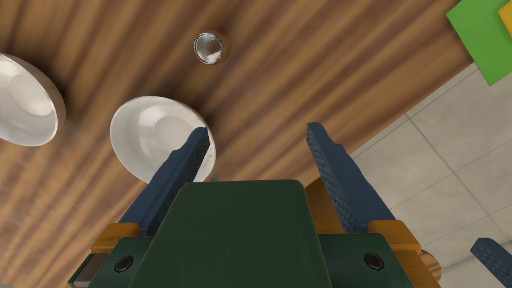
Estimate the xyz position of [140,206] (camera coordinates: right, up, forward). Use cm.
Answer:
(-5.1, -2.7, 8.9)

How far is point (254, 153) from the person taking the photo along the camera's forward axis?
1.185 ft

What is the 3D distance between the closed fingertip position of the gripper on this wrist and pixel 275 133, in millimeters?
176

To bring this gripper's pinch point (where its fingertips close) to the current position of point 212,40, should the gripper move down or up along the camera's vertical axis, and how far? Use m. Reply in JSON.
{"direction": "up", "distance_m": 0.111}

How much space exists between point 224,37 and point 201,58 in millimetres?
39

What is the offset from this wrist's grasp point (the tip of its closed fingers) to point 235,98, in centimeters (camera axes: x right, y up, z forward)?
(-3.3, 6.3, 14.9)

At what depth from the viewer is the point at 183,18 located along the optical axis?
27.2 cm

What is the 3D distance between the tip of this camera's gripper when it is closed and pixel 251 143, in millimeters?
184

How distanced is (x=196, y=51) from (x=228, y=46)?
0.042 metres

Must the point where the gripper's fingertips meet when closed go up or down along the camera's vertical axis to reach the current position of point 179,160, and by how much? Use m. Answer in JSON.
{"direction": "down", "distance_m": 0.018}

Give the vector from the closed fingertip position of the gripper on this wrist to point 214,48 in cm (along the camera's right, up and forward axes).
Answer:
(-5.0, 10.4, 6.9)

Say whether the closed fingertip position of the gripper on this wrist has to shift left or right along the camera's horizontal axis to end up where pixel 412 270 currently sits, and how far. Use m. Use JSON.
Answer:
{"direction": "right", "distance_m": 0.046}

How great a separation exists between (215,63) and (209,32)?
0.111 ft

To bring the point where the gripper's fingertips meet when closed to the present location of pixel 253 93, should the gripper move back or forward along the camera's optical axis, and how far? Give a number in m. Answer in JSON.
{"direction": "forward", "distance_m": 0.144}

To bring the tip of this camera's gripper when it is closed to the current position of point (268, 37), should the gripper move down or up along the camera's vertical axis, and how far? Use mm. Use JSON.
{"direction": "up", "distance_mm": 137}

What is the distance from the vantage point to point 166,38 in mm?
284

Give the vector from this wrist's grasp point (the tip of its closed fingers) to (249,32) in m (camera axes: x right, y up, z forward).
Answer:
(-0.010, 0.143, 0.107)

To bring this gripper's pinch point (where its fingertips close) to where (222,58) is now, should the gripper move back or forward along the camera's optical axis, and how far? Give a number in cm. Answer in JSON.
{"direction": "forward", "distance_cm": 8.1}

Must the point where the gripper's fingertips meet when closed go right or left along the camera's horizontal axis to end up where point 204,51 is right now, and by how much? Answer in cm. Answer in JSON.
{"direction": "left", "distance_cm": 6.2}

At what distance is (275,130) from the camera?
33.9 cm
